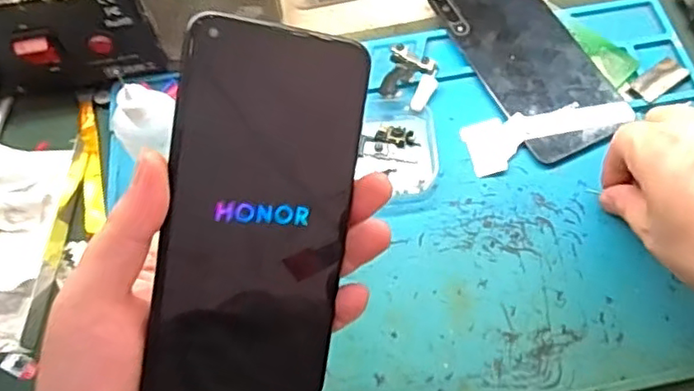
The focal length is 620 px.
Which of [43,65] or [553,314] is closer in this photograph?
[553,314]

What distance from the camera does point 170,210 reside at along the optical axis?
0.237 m

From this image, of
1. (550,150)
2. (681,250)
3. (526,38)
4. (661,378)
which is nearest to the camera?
(681,250)

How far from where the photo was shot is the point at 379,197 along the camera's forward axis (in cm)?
26.6

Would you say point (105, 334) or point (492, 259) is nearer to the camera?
point (105, 334)

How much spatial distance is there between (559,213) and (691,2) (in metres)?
0.186

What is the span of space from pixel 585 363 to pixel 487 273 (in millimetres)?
68

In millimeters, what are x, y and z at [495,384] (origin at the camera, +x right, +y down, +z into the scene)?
(77, 96, 318)

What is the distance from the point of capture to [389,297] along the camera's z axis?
34.5 centimetres

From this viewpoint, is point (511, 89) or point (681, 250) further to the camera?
point (511, 89)

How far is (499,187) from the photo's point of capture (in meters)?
0.368

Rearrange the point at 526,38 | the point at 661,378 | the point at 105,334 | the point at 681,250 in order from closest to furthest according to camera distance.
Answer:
the point at 105,334 < the point at 681,250 < the point at 661,378 < the point at 526,38

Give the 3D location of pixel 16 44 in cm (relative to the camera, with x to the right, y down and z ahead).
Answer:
(-19.4, -9.0, 37.6)

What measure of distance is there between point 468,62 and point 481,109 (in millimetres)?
39

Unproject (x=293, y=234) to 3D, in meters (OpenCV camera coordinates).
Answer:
(-0.022, 0.016, 0.261)

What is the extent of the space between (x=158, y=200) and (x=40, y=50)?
207 mm

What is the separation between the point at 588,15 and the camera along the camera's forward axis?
416 millimetres

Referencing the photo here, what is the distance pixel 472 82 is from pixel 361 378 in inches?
7.76

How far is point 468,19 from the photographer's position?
41.8 cm

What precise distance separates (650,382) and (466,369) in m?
0.093

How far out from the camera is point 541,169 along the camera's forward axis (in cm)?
37.0

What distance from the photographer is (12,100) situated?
0.430m

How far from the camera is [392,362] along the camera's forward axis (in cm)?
32.9
